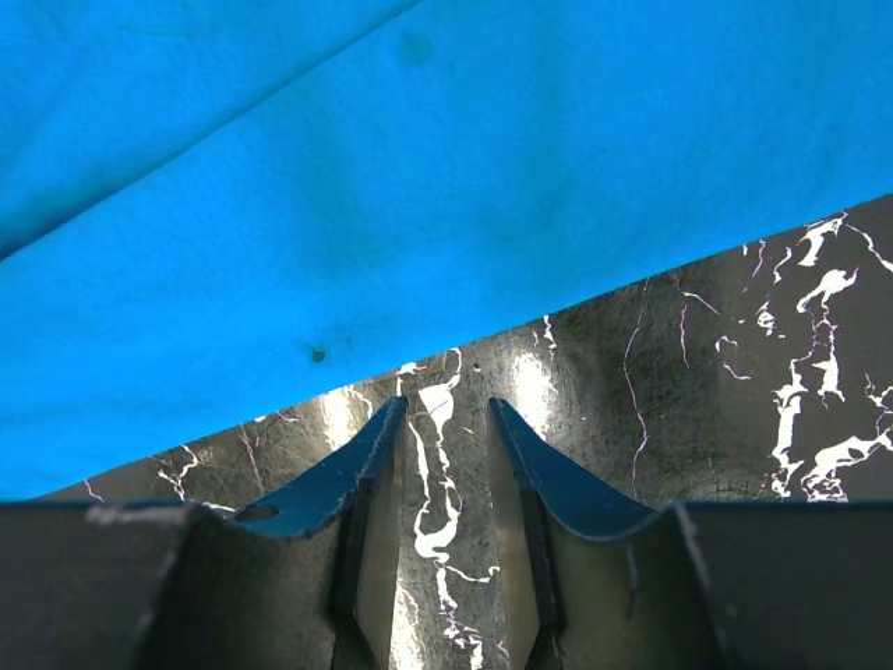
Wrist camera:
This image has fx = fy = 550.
Quick one: is the blue cloth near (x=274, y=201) leftward of the tool tip?
A. No B. Yes
Answer: B. Yes
How far should I advance the hand so its fingertips are level with the blue cloth?
A. 12 centimetres B. 9 centimetres
Answer: B. 9 centimetres
